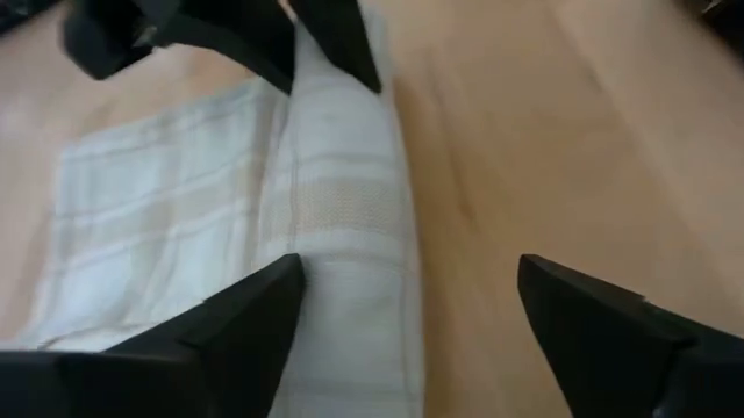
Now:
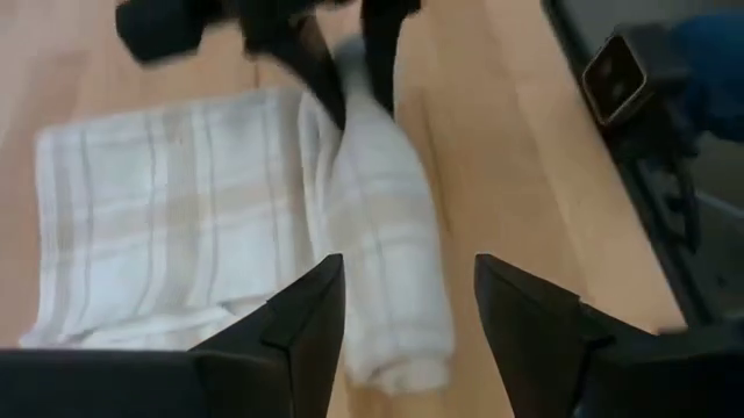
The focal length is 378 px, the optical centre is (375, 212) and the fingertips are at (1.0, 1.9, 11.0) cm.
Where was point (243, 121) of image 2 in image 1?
[224, 116]
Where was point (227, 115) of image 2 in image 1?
[210, 112]
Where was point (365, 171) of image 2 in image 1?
[303, 152]
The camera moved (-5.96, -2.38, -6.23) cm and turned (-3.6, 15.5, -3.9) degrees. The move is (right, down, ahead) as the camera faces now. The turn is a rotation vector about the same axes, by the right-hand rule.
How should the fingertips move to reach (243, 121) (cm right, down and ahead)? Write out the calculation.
Match in image 1: (224, 116)
Lens distortion: small
Corrected for the turn = (224, 116) rotated by (3.6, -15.5, 3.9) degrees = (92, 56)
Parallax in x = 92 − 243 = -151 px
Pixels from centre = 92 − 375 = -283 px
Depth = (focal length × move right − pixels from centre × move ahead) / parallax = (378 × (-5.96) − (-283) × (-6.23)) / (-151) = (-2252.88 − 1763.09) / (-151) = -4015.97 / (-151) = 26.6 cm
Right of the camera = (x − centre x) × depth / focal length = (243 − 375) × 26.6 / 378 = -9.3 cm
Down from the camera = (y − centre y) × depth / focal length = (121 − 212) × 26.6 / 378 = -6.4 cm
From the fingertips = (right, down, depth) − fingertips = (-9.3, -6.4, 26.6) − (1.0, 1.9, 11.0) = (-10.3, -8.3, 15.6) cm
Between the fingers? no
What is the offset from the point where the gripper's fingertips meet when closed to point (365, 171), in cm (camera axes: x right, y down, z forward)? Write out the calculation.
Match in image 1: (303, 152)
Lens distortion: small
Corrected for the turn = (303, 152) rotated by (3.6, -15.5, 3.9) degrees = (192, 111)
Parallax in x = 192 − 365 = -173 px
Pixels from centre = 192 − 375 = -183 px
Depth = (focal length × move right − pixels from centre × move ahead) / parallax = (378 × (-5.96) − (-183) × (-6.23)) / (-173) = (-2252.88 − 1140.09) / (-173) = -3392.97 / (-173) = 19.6 cm
Right of the camera = (x − centre x) × depth / focal length = (365 − 375) × 19.6 / 378 = -0.5 cm
Down from the camera = (y − centre y) × depth / focal length = (171 − 212) × 19.6 / 378 = -2.1 cm
From the fingertips = (right, down, depth) − fingertips = (-0.5, -2.1, 19.6) − (1.0, 1.9, 11.0) = (-1.5, -4.0, 8.6) cm
Between the fingers? no
